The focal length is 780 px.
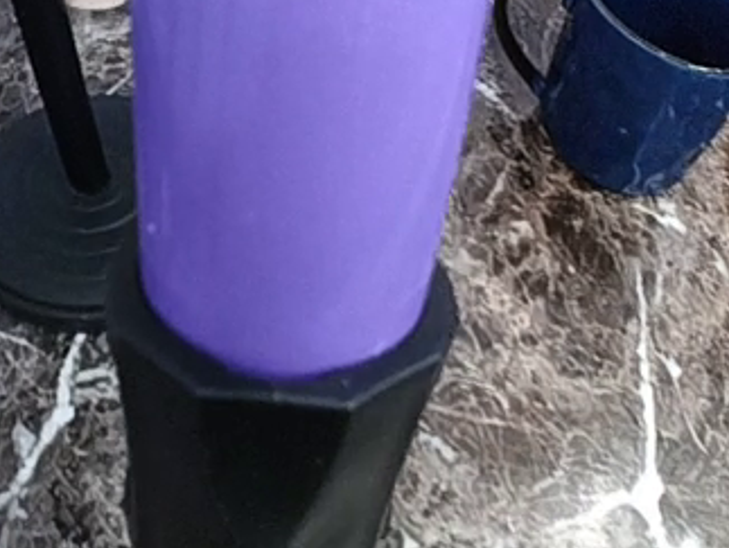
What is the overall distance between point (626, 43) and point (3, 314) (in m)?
0.264

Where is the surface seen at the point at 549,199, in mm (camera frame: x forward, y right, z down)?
(342, 84, -32)

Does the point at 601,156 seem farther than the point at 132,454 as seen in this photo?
Yes

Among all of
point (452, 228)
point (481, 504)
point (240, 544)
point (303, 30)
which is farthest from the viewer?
point (452, 228)

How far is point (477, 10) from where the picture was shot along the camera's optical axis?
6.3cm

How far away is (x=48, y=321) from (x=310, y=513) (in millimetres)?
217

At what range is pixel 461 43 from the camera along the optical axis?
6.3 cm

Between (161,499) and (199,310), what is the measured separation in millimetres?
25

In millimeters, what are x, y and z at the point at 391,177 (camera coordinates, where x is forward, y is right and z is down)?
(66, 2, -8)

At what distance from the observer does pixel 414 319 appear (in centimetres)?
8.1

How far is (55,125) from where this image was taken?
0.249 m

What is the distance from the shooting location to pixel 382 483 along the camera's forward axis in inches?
3.34

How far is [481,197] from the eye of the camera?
337mm

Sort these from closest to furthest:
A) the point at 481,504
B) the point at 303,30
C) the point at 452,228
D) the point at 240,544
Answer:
the point at 303,30, the point at 240,544, the point at 481,504, the point at 452,228

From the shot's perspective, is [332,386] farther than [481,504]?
No

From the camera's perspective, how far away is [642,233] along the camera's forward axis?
341 mm

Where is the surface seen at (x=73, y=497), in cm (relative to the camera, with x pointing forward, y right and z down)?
(23.9, -9.5, 7.6)

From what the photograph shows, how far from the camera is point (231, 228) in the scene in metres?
0.066

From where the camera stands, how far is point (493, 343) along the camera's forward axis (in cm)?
29.8

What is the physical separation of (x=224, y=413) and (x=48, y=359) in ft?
0.713
